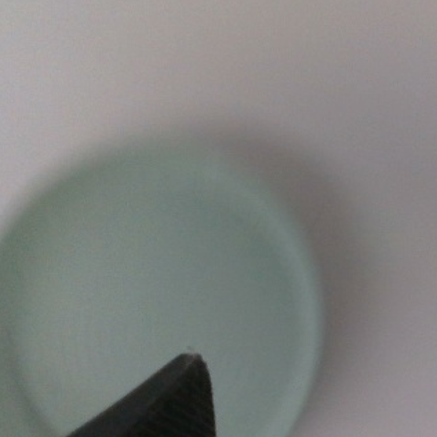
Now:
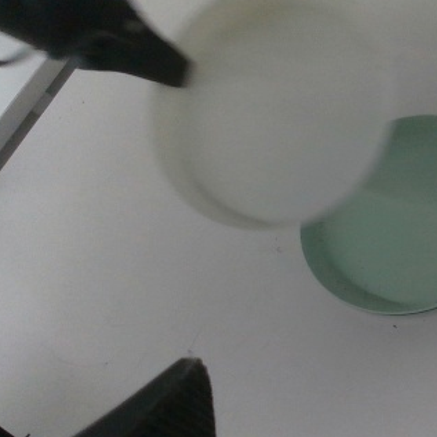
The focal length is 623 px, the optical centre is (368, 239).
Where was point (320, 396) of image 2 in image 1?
out of view
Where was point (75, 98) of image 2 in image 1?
out of view
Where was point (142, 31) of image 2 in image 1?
moved
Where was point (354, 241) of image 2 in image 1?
[45, 377]
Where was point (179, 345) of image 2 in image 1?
out of view
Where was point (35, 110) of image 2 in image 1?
out of view
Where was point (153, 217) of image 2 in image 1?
out of view
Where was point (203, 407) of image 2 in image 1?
on the gripper
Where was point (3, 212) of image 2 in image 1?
out of view
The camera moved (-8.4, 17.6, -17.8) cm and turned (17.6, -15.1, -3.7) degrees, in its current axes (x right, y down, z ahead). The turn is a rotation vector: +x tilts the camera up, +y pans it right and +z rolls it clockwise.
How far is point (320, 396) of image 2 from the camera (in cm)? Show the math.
Same point in image 1: out of view, so can't triangulate
Depth by eye ≈ 48.3 cm
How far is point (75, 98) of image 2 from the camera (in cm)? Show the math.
Same point in image 1: out of view, so can't triangulate
Depth by eye ≈ 73.2 cm
